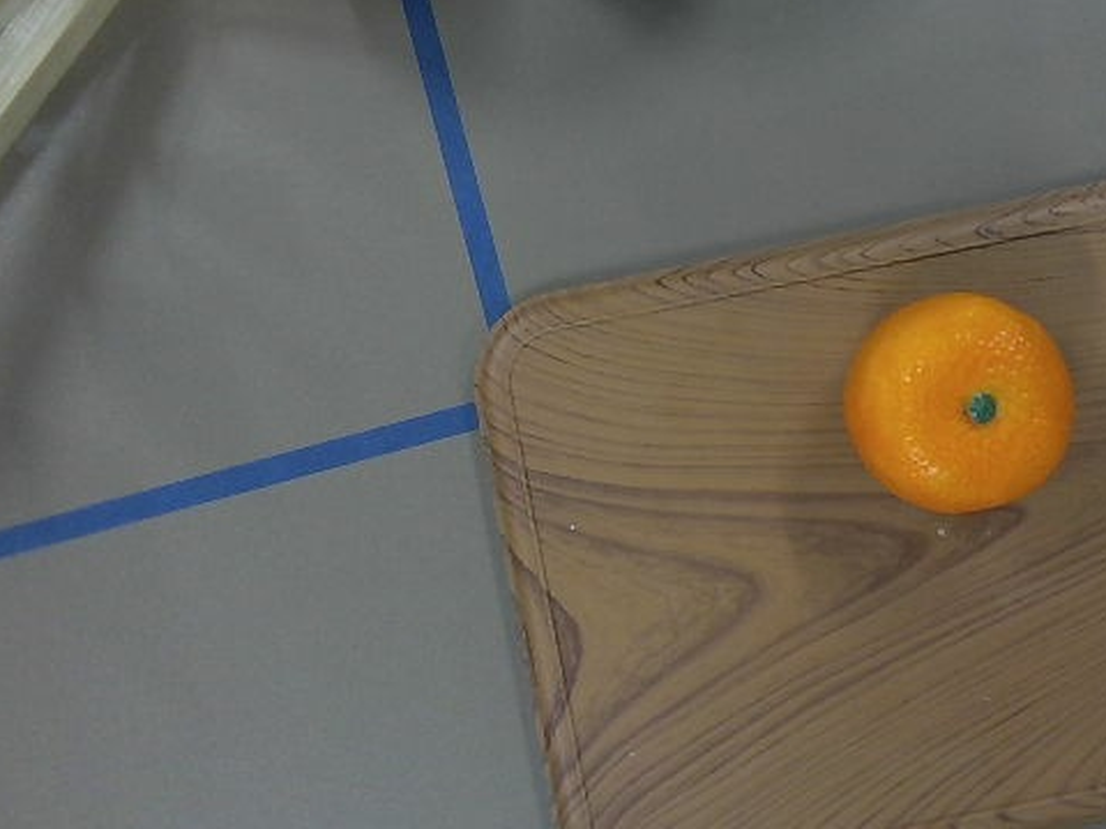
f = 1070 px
How far should the jaws open to grab the orange? Answer: I'd say 70 millimetres.
From the camera, how far is the orange? Answer: The depth is 328 millimetres.
